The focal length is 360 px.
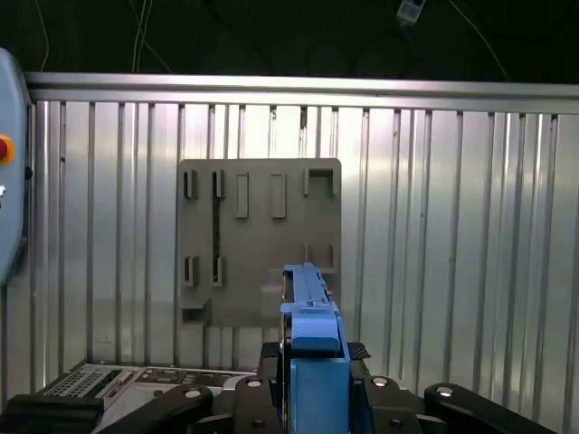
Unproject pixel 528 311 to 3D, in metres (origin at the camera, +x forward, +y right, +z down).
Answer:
(0.461, 0.313, 0.117)

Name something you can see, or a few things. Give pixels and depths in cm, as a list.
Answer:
- disk (312, 330): 13.3 cm
- holder plate (261, 239): 45.8 cm

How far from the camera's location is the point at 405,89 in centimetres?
45.1

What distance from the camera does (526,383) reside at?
0.464m

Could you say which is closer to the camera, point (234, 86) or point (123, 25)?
point (234, 86)

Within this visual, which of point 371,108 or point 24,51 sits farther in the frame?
point 24,51

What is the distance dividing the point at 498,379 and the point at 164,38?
1281mm

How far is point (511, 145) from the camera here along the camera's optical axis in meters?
0.454

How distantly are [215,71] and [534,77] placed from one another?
1.043m

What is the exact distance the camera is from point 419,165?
1.508 ft

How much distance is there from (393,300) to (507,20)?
118.3cm

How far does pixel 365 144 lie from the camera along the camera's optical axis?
0.464m

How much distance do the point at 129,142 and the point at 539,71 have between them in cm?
130.0

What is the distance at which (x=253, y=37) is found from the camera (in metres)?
1.174

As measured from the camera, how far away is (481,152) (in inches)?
17.96

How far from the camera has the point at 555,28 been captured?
115.6cm

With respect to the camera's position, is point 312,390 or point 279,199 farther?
point 279,199

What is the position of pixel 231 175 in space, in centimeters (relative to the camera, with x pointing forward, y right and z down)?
(46.2, -7.2, -5.8)
